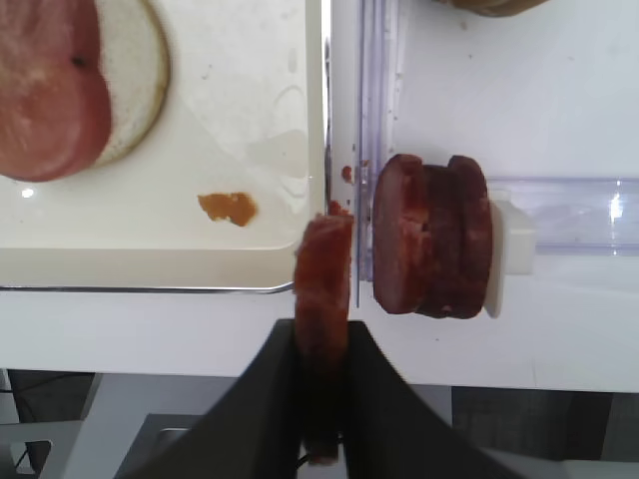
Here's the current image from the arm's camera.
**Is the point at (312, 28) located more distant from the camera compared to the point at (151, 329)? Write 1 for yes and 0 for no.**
0

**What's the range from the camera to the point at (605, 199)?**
Roughly 21.0 cm from the viewpoint.

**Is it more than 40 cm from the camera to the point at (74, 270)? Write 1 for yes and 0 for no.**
0

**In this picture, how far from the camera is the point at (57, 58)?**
Roughly 18.0 cm.

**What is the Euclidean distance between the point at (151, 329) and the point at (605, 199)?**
Straight line: 21.9 cm.

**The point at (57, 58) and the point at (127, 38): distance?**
Somewhere around 2.6 cm.

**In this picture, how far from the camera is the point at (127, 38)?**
The point at (127, 38) sits about 18.7 cm away.

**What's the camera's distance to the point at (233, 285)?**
20.7 cm from the camera.

